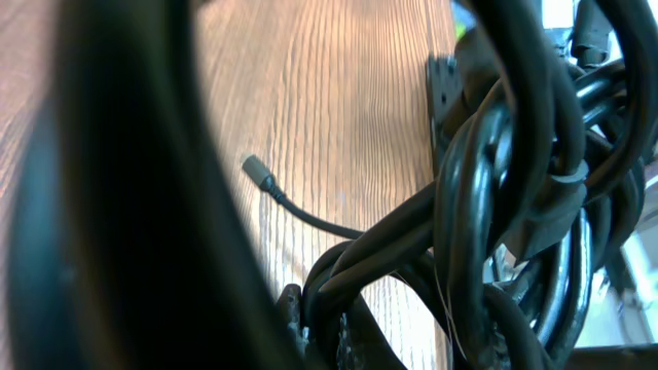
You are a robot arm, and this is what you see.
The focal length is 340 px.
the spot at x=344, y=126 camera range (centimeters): 42.5
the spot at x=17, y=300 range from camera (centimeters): 36.6
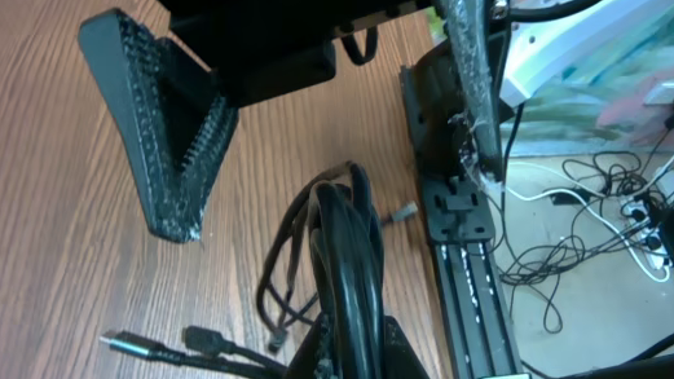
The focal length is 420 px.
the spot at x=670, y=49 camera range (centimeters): 109.9
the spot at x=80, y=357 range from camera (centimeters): 38.5
